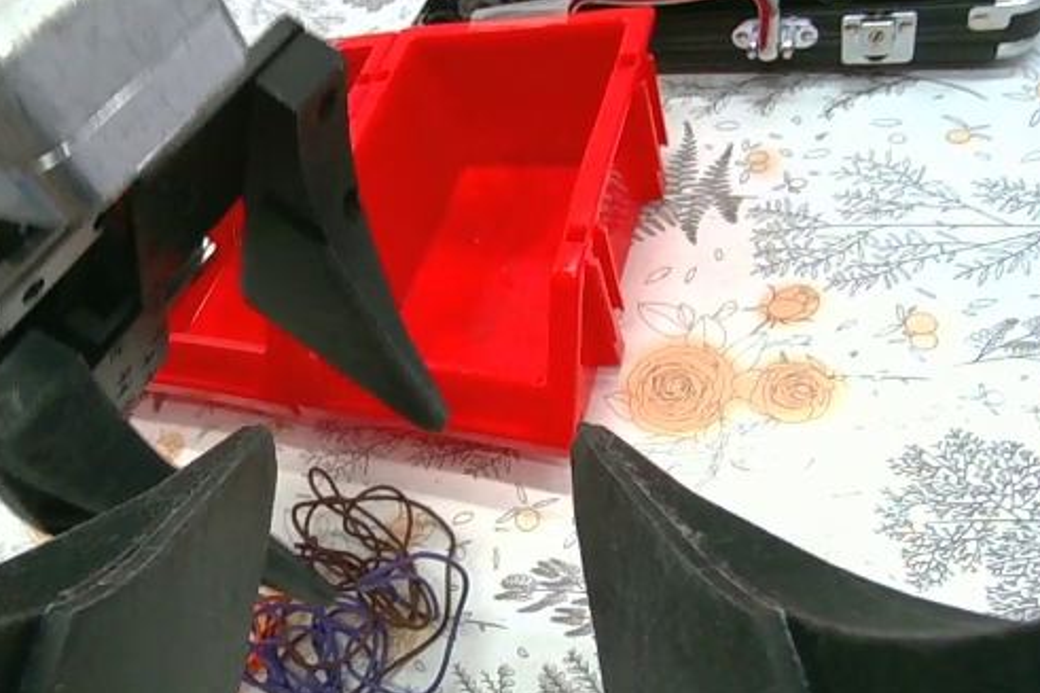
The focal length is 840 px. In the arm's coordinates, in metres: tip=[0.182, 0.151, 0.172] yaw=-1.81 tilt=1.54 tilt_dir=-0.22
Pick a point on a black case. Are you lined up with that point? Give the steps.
Black case: pixel (721, 24)
Going straight down, the gripper lands at: (603, 688)
Gap right in the picture: about 0.096 m
Gap up in the picture: about 0.274 m
Picture right, in the arm's axes = (cos(yaw), sin(yaw)) = (cos(-1.81), sin(-1.81)) = (-0.237, -0.972)
Picture up, in the arm's axes = (-sin(yaw), cos(yaw)) = (0.972, -0.237)
Move = gap right * picture right + gap up * picture up = 0.096 * (-0.237, -0.972) + 0.274 * (0.972, -0.237) = (0.244, -0.158) m
New position = tip + move = (0.182, 0.151) + (0.244, -0.158) = (0.426, -0.007) m
Distance to move = sqrt(0.244^2 + (-0.158)^2) = 0.291 m
Lined up (within 0.02 m)? 0.291 >= 0.02, so no
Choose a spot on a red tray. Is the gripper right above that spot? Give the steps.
Red tray: pixel (509, 140)
Going straight down, the gripper lands at: (603, 688)
Gap right in the picture: about -0.011 m
Gap up in the picture: about 0.254 m
Picture right, in the arm's axes = (cos(yaw), sin(yaw)) = (cos(-1.81), sin(-1.81)) = (-0.237, -0.972)
Picture up, in the arm's axes = (-sin(yaw), cos(yaw)) = (0.972, -0.237)
Move = gap right * picture right + gap up * picture up = -0.011 * (-0.237, -0.972) + 0.254 * (0.972, -0.237) = (0.249, -0.050) m
New position = tip + move = (0.182, 0.151) + (0.249, -0.050) = (0.431, 0.101) m
Distance to move = sqrt(0.249^2 + (-0.050)^2) = 0.254 m
Lined up (within 0.02 m)? 0.254 >= 0.02, so no
